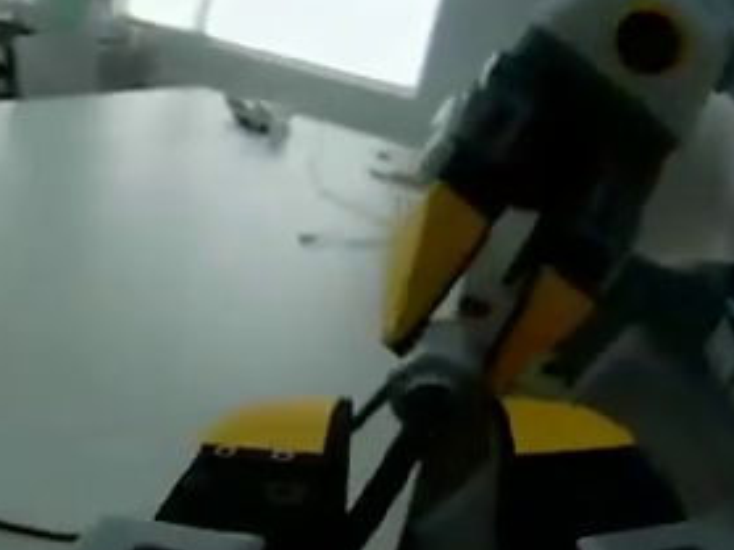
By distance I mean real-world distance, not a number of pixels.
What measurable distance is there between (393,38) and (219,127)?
1.13m

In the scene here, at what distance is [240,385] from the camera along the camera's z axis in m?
0.53

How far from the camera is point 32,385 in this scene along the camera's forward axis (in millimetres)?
425

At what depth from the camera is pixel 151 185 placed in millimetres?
956

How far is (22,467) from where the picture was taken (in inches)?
13.51

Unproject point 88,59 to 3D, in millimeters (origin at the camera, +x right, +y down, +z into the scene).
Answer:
(-929, -646, 1552)

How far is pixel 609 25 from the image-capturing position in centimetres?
17.3

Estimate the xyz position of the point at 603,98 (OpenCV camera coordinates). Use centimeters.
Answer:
(9.2, -6.6, 19.4)

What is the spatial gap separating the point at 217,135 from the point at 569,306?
1394mm

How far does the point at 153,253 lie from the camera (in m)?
0.73

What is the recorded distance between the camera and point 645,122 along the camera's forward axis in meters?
0.19

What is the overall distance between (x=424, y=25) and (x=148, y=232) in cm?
188.0

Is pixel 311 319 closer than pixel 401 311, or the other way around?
pixel 401 311

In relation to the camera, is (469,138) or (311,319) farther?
(311,319)

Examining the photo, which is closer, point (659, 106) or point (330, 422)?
point (330, 422)

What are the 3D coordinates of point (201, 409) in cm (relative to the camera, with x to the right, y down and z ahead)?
(-14.8, 12.6, 48.0)

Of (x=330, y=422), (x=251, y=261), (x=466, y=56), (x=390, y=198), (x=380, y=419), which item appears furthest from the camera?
(x=466, y=56)

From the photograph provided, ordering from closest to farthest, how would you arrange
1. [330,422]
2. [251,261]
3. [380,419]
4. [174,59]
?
[330,422] < [380,419] < [251,261] < [174,59]

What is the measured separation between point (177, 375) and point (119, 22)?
264.8cm

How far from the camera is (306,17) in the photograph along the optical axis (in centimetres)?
234.3

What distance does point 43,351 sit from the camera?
18.46 inches

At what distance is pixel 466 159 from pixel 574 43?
0.225 ft

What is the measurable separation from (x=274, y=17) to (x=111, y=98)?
116.5cm
